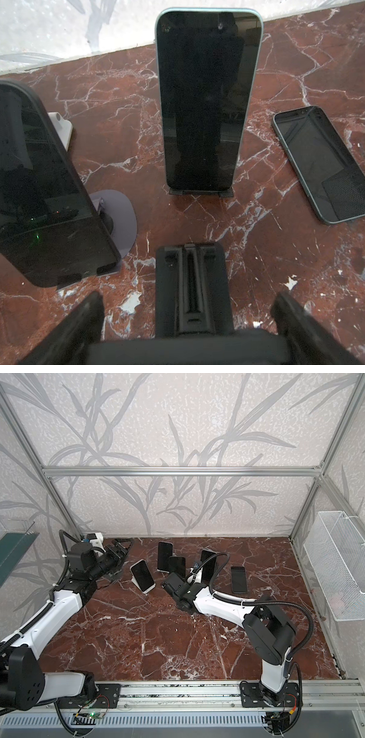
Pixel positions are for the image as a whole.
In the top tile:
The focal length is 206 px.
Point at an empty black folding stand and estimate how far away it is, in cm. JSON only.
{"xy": [190, 275], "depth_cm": 16.7}
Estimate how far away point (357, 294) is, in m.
0.197
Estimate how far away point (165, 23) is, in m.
0.133
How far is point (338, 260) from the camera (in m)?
0.210
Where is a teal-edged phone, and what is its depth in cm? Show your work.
Position in the image: (208, 101)
Opposite edges: (160, 101), (248, 102)
Apparent span = √((248 - 160)² + (102 - 101)²) = 88 px
True span ≈ 6.9 cm
Distance from the camera = focal length × true span / apparent span = 206 × 6.9 / 88 = 16.2 cm
